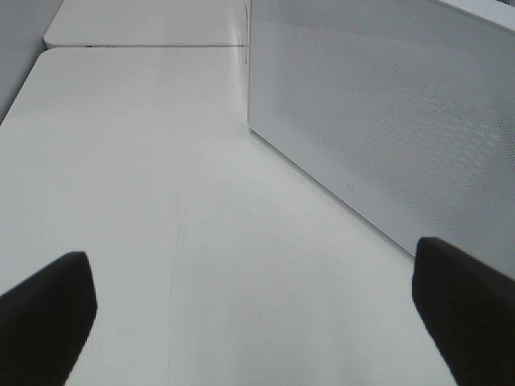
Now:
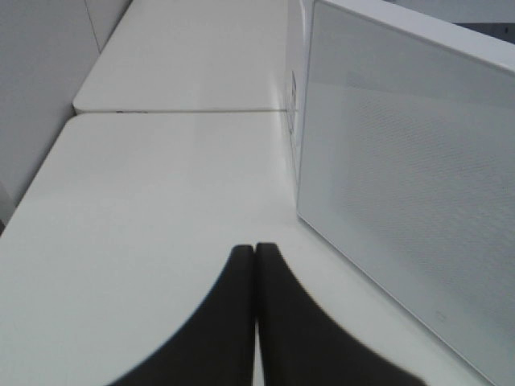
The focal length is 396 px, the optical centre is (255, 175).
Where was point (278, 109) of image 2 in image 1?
[235, 45]
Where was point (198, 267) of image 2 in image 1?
[165, 168]
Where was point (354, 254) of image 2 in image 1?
[291, 153]
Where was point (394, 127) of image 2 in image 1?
[311, 35]
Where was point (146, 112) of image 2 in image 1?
[113, 46]
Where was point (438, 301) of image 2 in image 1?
[348, 178]
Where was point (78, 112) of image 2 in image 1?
[49, 46]
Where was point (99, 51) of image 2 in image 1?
out of view
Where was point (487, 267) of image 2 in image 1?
[375, 139]
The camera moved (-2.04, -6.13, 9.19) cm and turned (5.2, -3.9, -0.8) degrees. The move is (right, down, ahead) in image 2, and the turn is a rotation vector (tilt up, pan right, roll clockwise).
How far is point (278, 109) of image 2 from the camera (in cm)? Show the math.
Match in image 1: (235, 45)
Lens distortion: small
Corrected for the turn = (235, 45) rotated by (-5.2, 3.9, 0.8) degrees = (264, 84)
Disparity in y = 84 - 109 = -25 px
Pixels from centre = 84 - 175 = -91 px
Depth = (focal length * move down - pixels from centre * move ahead) / disparity = (396 * (-6.13) - (-91) * 9.19) / (-25) = (-2427.48 - (-836.29)) / (-25) = -1591.19 / (-25) = 63.6 cm
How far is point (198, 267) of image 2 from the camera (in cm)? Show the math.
Match in image 1: (165, 168)
Lens distortion: small
Corrected for the turn = (165, 168) rotated by (-5.2, 3.9, 0.8) degrees = (193, 203)
Disparity in y = 203 - 267 = -64 px
Pixels from centre = 203 - 175 = 28 px
Depth = (focal length * move down - pixels from centre * move ahead) / disparity = (396 * (-6.13) - 28 * 9.19) / (-64) = (-2427.48 - 257.32) / (-64) = -2684.8 / (-64) = 42.0 cm
